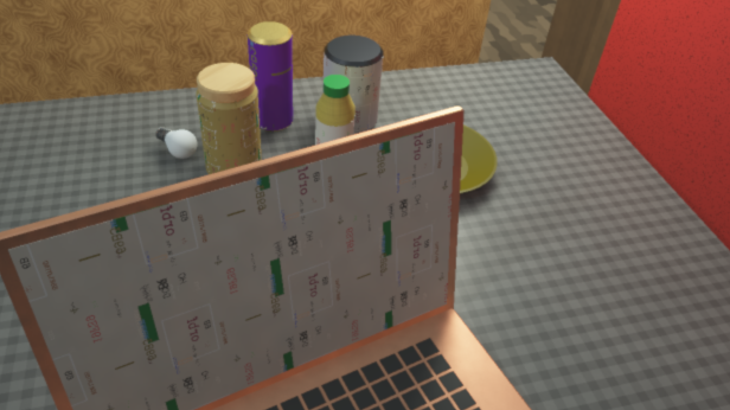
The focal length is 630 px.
(1) Which is at less depth: the bottle seen at x=334, y=110 or the spot at x=268, y=337?
A. the bottle seen at x=334, y=110
B. the spot at x=268, y=337
Solution: B. the spot at x=268, y=337
(2) Tell me how much more distant the spot at x=533, y=81 is than the spot at x=275, y=102.
A. 17 cm
B. 9 cm
C. 60 cm
D. 32 cm
Solution: A. 17 cm
(3) The can seen at x=362, y=75 is how far from the camera?
A. 76 cm
B. 119 cm
Solution: A. 76 cm
(4) What is the depth value of the bulb seen at x=178, y=141?
A. 21 cm
B. 74 cm
C. 39 cm
Solution: B. 74 cm
(5) From where the camera stands, is the spot at x=305, y=364 or the spot at x=289, y=108 closer?
A. the spot at x=305, y=364
B. the spot at x=289, y=108
Solution: A. the spot at x=305, y=364
(6) please estimate depth for the spot at x=279, y=373
A. 90 cm
B. 54 cm
Solution: B. 54 cm
(7) What is the depth value of the spot at x=308, y=367?
A. 26 cm
B. 119 cm
C. 56 cm
Solution: C. 56 cm
